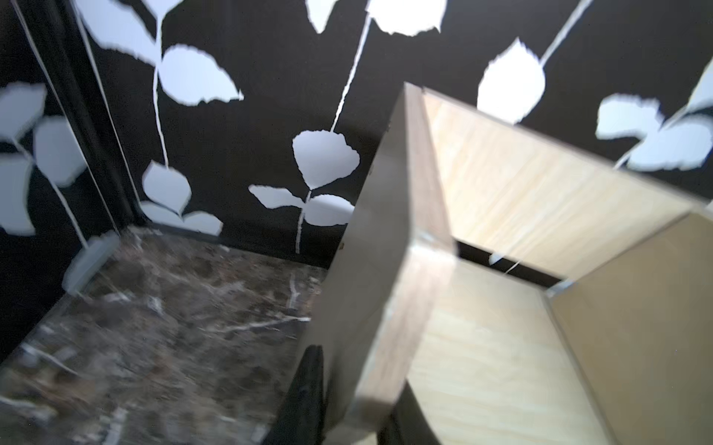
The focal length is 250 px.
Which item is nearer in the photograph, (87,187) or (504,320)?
(504,320)

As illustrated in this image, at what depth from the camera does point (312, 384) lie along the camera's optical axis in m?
0.071

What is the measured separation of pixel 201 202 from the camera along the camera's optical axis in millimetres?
415

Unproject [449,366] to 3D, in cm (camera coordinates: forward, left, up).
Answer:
(17.1, -6.7, -9.6)

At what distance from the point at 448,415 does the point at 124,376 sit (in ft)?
1.188

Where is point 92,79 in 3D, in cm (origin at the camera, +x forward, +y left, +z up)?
(29.1, 30.3, 15.1)

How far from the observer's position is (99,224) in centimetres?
38.6

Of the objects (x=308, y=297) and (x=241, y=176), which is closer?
(x=241, y=176)

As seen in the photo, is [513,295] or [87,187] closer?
[513,295]

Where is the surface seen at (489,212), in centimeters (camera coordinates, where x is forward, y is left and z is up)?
(18.0, -10.0, 0.3)

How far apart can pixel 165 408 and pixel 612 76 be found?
60.6cm

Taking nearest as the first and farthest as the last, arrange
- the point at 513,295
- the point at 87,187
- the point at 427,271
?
the point at 427,271 < the point at 513,295 < the point at 87,187

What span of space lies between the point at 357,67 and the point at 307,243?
0.293m

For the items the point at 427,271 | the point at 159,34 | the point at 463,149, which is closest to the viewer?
the point at 427,271

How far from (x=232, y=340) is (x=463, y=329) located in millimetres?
313

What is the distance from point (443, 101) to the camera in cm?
13.5

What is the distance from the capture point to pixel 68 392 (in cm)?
27.3

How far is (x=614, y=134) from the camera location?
30.9 centimetres

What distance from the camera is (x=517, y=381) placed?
0.582ft

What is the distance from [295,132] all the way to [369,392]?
0.313m

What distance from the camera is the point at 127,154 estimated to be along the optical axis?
1.189 feet

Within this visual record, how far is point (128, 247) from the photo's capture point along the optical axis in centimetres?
39.5

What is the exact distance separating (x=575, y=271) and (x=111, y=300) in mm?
541
